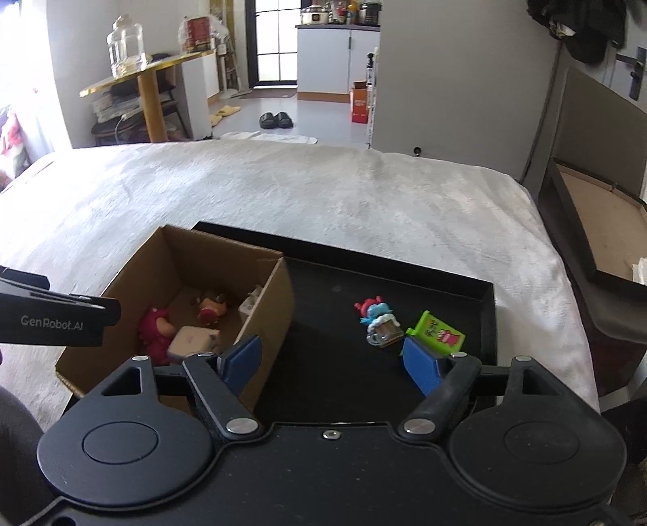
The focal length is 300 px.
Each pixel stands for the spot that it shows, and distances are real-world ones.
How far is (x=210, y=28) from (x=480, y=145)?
4.462 ft

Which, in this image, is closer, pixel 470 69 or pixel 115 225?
pixel 115 225

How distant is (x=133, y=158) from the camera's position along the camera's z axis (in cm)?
66.1

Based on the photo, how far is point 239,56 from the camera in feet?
7.928

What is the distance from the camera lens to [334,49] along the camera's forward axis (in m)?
1.989

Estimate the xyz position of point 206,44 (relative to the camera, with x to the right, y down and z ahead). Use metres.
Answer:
(-0.440, -0.787, 0.783)

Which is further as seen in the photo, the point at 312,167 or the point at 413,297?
the point at 312,167

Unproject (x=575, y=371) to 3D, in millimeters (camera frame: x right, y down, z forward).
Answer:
(294, 125, 259)

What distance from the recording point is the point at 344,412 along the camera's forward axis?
253mm

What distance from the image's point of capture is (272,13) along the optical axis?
2.110 meters

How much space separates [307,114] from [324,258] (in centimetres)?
207.8

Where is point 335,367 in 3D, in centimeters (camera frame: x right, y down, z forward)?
(0.3, 9.7, 28.5)

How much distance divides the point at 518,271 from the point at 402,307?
20.5cm

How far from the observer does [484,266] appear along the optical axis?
0.394 metres

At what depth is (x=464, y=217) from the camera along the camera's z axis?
0.471 meters

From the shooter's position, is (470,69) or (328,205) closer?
(328,205)

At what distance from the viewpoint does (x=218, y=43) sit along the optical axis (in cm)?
210.1

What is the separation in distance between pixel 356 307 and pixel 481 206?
328mm

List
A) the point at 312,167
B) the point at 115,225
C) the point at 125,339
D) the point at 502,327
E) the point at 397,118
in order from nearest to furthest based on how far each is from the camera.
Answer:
the point at 125,339
the point at 502,327
the point at 115,225
the point at 312,167
the point at 397,118

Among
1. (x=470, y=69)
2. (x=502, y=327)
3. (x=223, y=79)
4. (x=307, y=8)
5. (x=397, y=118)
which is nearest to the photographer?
(x=502, y=327)

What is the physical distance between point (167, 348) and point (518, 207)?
0.600 metres

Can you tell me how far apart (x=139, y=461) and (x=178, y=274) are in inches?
12.49

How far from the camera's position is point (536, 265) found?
0.385m
